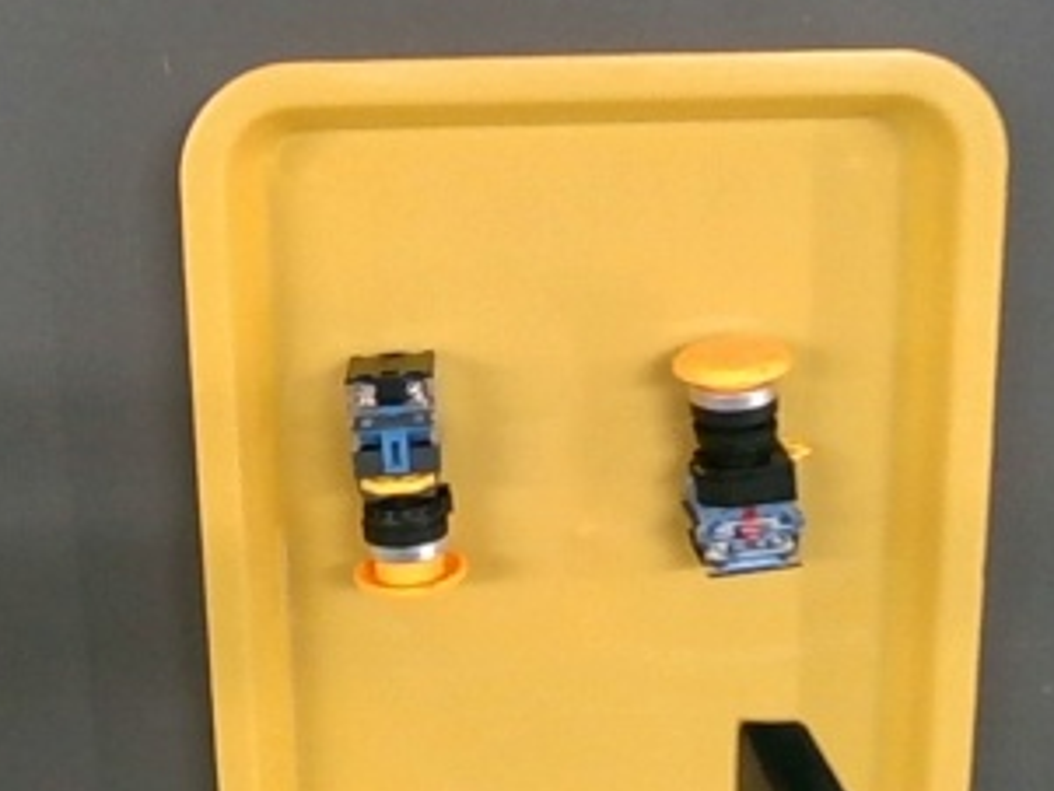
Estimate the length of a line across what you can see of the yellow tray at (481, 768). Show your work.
Real size ≈ 26.5 cm
Edges: (205, 528), (985, 510)
Size in the image = √((985 - 205)² + (528 - 510)²) = 780 px
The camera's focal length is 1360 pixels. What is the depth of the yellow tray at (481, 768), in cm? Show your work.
Depth = focal length · real size / size in the image = 1360 · 26.5 / 780 = 46.2 cm
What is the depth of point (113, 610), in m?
0.50
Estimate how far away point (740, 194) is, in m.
0.47
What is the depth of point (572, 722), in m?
0.51
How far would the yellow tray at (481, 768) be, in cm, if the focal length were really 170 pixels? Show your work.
Depth = focal length · real size / size in the image = 170 · 26.5 / 780 = 5.8 cm
